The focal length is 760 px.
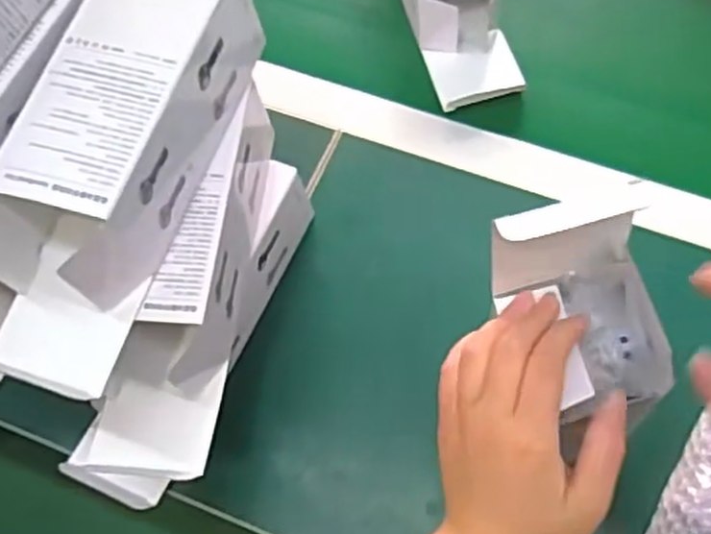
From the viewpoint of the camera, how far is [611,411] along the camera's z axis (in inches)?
13.19

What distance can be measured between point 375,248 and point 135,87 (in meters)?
0.234

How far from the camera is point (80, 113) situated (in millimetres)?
387

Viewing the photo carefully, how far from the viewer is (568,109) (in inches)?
23.84

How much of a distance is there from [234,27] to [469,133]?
0.231 m

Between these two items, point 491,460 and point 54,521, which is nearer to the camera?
point 491,460

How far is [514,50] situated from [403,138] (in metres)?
0.123

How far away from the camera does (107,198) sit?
1.209ft

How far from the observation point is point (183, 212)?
436 mm

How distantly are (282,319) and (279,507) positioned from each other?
5.11 inches

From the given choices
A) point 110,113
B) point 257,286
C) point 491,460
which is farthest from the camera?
point 257,286

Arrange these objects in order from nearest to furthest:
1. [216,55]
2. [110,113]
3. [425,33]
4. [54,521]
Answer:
[110,113] → [216,55] → [425,33] → [54,521]

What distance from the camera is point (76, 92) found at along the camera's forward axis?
0.393 meters

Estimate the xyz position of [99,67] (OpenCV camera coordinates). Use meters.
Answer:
(-0.129, -0.102, 0.399)

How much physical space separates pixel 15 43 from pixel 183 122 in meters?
0.093

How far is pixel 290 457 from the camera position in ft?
1.773

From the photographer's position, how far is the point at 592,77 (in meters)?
0.600

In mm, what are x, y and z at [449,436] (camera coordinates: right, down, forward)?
(45, 81, 364)

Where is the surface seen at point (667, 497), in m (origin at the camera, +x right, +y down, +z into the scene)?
(0.191, 0.141, 0.455)

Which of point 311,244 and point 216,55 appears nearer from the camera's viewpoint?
point 216,55

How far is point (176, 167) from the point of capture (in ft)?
1.360

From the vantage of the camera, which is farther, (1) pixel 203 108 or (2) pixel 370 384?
(2) pixel 370 384

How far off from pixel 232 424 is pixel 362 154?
9.00 inches
